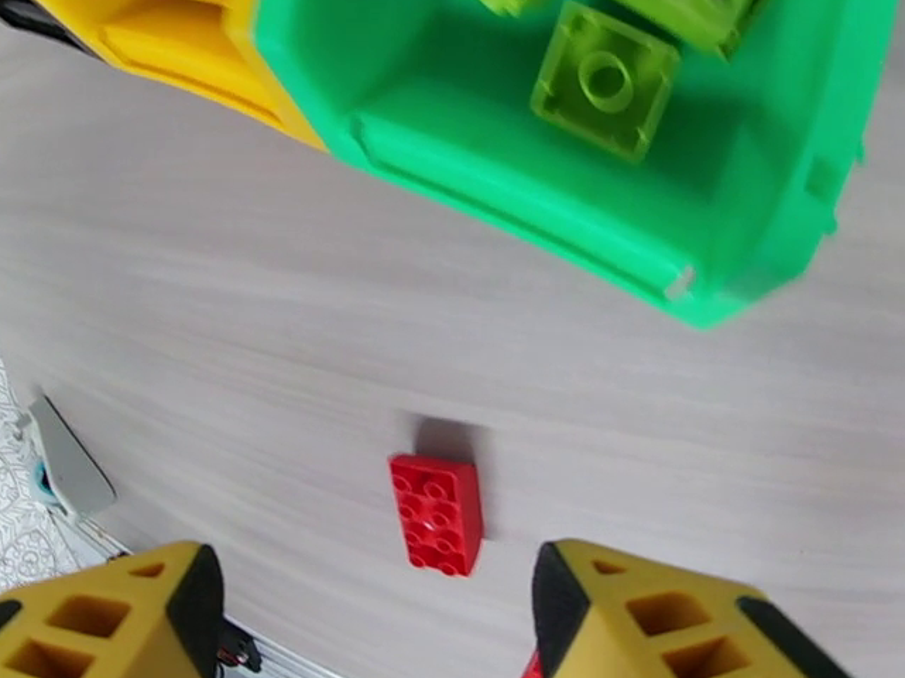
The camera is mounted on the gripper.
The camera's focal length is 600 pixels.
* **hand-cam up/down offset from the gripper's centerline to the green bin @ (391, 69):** Up: 63 mm
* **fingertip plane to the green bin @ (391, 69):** 111 mm
